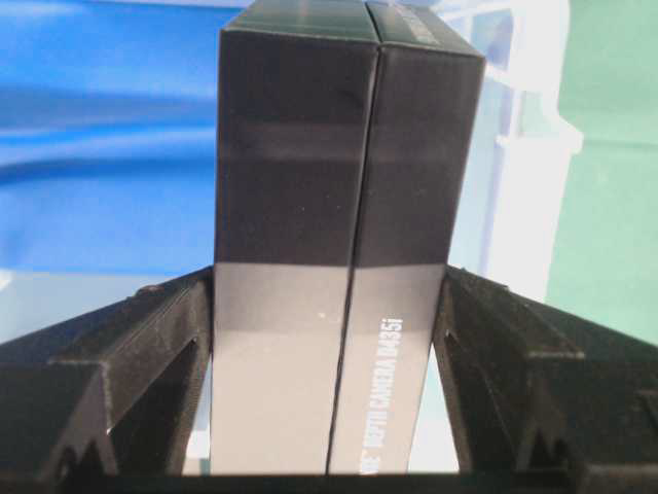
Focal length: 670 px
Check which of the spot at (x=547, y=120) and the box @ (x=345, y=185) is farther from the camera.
That's the spot at (x=547, y=120).
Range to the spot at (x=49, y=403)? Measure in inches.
I'd estimate 3.3 inches.
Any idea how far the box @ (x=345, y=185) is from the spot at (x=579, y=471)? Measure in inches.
My estimate is 2.9 inches.
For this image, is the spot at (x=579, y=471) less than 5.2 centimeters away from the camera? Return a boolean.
False
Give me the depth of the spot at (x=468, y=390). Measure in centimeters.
About 13.1 centimeters.
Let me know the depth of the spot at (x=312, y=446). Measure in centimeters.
Somewhere near 16.2 centimeters.
